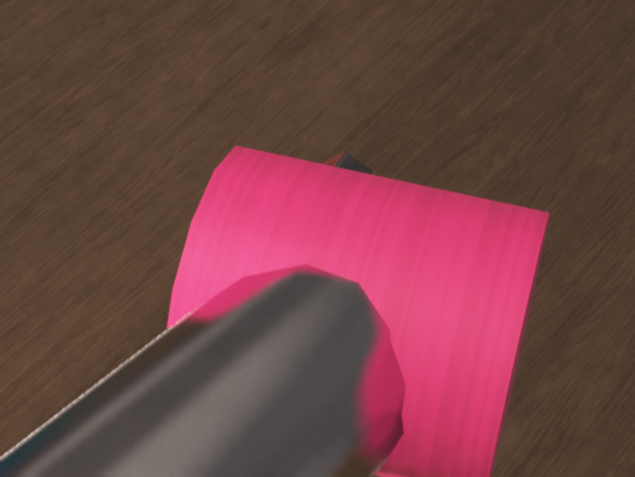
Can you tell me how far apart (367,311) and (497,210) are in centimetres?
6.5

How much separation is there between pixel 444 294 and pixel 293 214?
0.060 metres

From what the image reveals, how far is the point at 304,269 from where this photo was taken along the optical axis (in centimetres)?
44.0

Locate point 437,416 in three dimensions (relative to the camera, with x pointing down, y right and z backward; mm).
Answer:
(59, 40, -435)

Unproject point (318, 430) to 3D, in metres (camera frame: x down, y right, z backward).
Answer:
(0.058, 0.000, -0.398)

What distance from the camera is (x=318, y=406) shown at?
15.76 inches

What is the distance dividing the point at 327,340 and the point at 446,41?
6.475ft

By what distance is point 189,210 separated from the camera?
210.6cm

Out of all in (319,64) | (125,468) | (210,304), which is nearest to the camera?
(125,468)

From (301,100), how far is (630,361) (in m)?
0.719

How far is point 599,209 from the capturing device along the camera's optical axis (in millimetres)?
2099

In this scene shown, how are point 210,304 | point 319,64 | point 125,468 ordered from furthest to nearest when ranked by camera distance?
point 319,64, point 210,304, point 125,468

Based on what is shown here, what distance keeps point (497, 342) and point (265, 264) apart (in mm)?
82

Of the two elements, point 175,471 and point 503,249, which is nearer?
point 175,471

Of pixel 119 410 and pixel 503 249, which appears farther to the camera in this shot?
pixel 503 249

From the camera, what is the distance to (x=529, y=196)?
2.117 m

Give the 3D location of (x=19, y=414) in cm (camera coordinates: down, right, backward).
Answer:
(25.1, -42.5, -187.6)

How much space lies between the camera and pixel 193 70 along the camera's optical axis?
90.59 inches

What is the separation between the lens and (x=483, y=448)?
437 mm

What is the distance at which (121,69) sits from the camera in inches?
90.72

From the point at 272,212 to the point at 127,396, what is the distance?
0.099 m

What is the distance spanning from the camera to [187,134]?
86.88 inches
